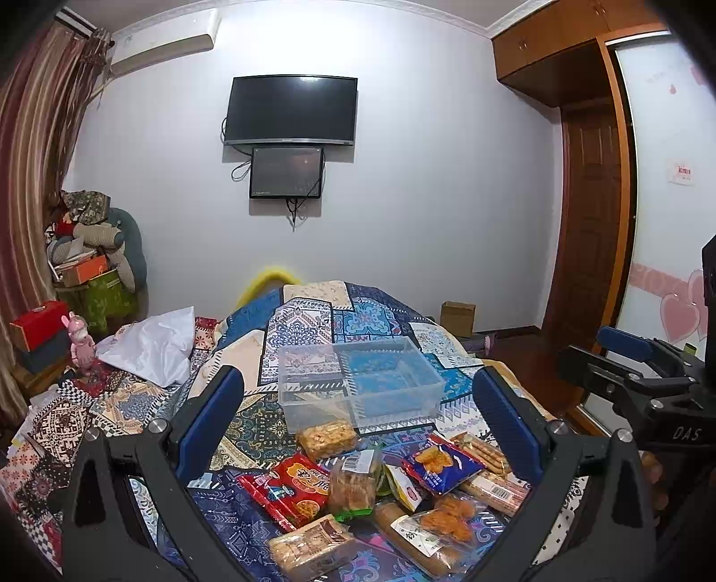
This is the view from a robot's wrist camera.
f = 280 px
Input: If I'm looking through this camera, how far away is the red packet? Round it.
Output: 24 cm
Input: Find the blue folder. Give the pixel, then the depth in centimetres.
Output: I can't answer that: there isn't a blue folder in the photo.
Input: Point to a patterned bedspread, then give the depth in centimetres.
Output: column 313, row 323, 71 cm
